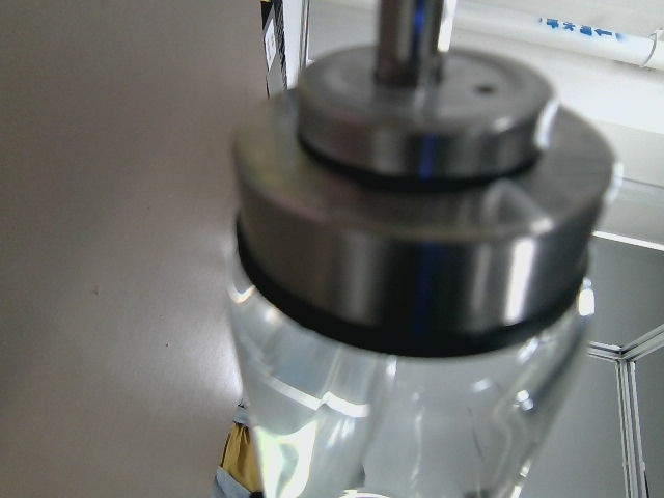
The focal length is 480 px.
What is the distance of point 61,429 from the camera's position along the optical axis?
0.380 meters

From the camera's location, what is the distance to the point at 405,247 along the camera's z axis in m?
0.316

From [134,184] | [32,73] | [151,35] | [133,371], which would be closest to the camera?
[32,73]

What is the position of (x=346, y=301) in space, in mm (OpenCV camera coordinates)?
(9, 37, 328)

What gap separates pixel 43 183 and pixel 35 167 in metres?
0.012

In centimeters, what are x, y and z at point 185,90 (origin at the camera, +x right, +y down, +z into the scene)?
(-14.4, -15.2, 46.5)

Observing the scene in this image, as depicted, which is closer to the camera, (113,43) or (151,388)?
(113,43)

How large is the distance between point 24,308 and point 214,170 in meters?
0.329

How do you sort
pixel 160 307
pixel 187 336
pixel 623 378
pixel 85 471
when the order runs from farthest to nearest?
pixel 623 378 → pixel 187 336 → pixel 160 307 → pixel 85 471

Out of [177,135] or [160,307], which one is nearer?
[177,135]

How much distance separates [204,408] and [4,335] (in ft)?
1.879

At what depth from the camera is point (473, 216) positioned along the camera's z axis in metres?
0.343

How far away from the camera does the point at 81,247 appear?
0.352m

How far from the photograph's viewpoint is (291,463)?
324 millimetres

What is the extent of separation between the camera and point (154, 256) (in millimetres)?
480

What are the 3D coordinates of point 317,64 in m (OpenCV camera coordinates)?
(-0.014, -0.166, 0.436)

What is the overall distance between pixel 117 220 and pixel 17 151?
0.130 m

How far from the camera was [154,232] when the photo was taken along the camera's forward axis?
0.468m

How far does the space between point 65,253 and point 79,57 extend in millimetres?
132

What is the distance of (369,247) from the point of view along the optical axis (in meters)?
0.316

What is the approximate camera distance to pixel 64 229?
1.077ft

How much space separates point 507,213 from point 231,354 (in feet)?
2.320

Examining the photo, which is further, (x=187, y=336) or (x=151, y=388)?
(x=187, y=336)
